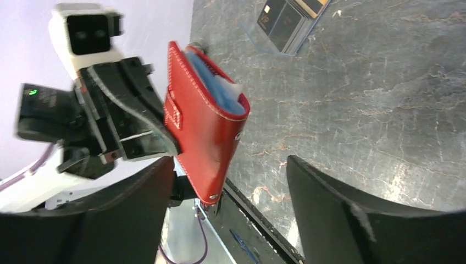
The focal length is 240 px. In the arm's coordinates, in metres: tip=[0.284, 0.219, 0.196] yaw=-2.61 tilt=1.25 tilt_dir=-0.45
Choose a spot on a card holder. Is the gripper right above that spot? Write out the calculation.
Card holder: at (206, 128)
Spot straight below the gripper: (231, 160)
Offset right in the picture ~ -0.004 m
Offset up in the picture ~ 0.020 m
Picture right, in the arm's axes = (cos(yaw), sin(yaw)) = (cos(-2.61), sin(-2.61)) = (-0.862, -0.507)
Picture up, in the arm's axes = (-sin(yaw), cos(yaw)) = (0.507, -0.862)
Move = offset right * picture right + offset up * picture up = -0.004 * (-0.862, -0.507) + 0.020 * (0.507, -0.862) = (0.014, -0.015) m
Target = tip + move = (0.284, 0.219) + (0.014, -0.015) = (0.298, 0.204) m
Length of the move = sqrt(0.014**2 + (-0.015)**2) = 0.021 m
Lined up (within 0.02 m)? 0.021 >= 0.02, so no
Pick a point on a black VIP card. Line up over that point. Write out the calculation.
Black VIP card: at (290, 17)
Spot straight below the gripper: (231, 160)
Offset right in the picture ~ -0.099 m, after correcting for the viewing angle (in raw pixels, the point is right of the landing spot)
Offset up in the picture ~ 0.175 m
Picture right, in the arm's axes = (cos(yaw), sin(yaw)) = (cos(-2.61), sin(-2.61)) = (-0.862, -0.507)
Picture up, in the arm's axes = (-sin(yaw), cos(yaw)) = (0.507, -0.862)
Move = offset right * picture right + offset up * picture up = -0.099 * (-0.862, -0.507) + 0.175 * (0.507, -0.862) = (0.174, -0.101) m
Target = tip + move = (0.284, 0.219) + (0.174, -0.101) = (0.458, 0.118) m
Length of the move = sqrt(0.174**2 + (-0.101)**2) = 0.201 m
Already lined up (within 0.02 m)? 0.201 >= 0.02, so no
